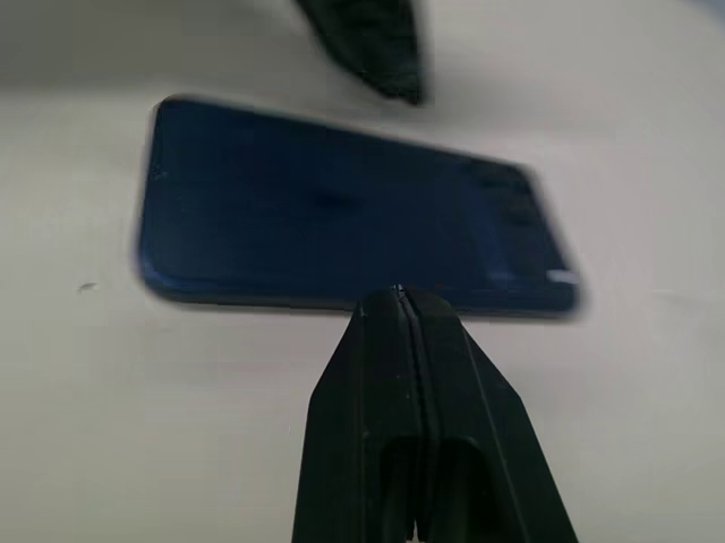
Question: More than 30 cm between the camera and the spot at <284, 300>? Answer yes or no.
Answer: no

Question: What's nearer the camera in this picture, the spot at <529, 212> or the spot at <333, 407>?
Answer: the spot at <333, 407>

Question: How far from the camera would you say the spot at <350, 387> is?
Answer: roughly 6 cm

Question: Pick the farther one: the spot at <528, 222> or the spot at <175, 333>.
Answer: the spot at <528, 222>

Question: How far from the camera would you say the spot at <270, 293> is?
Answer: roughly 13 cm

